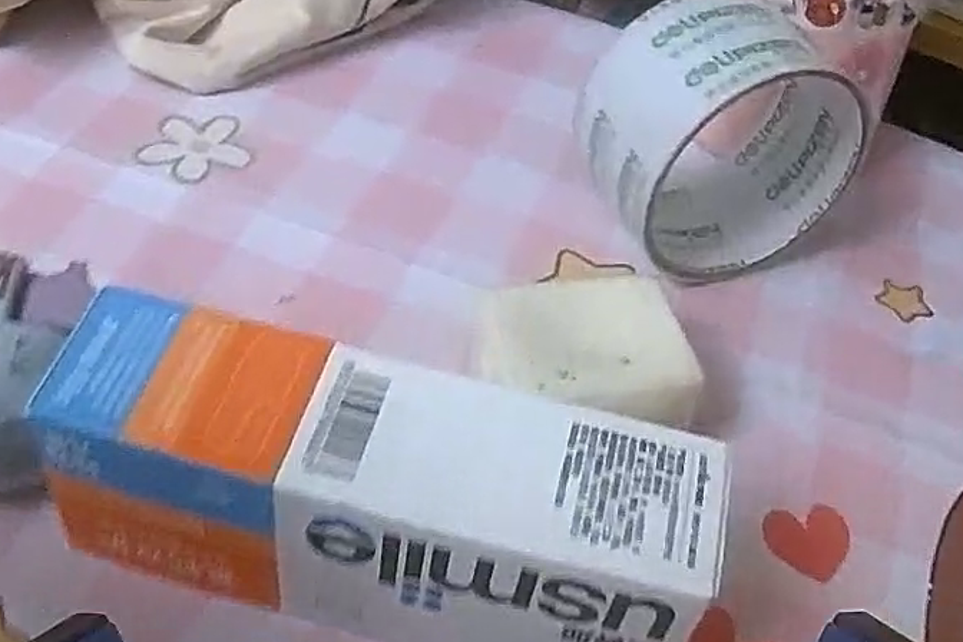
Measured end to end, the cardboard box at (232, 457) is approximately 5.7 inches.
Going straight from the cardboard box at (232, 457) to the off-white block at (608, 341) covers 4.2 inches.
